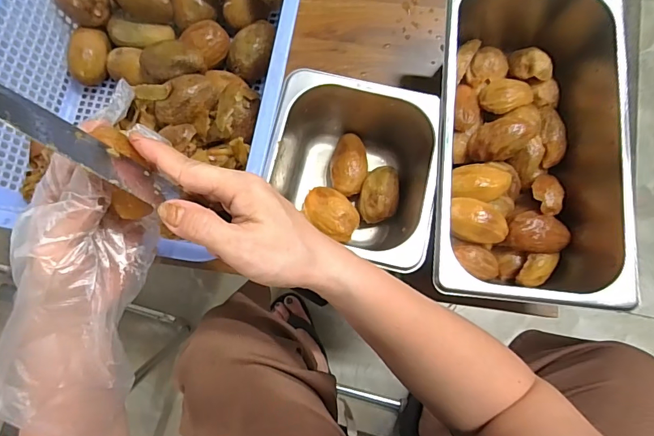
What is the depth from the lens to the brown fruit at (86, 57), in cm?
47.0
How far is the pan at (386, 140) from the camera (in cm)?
42.4
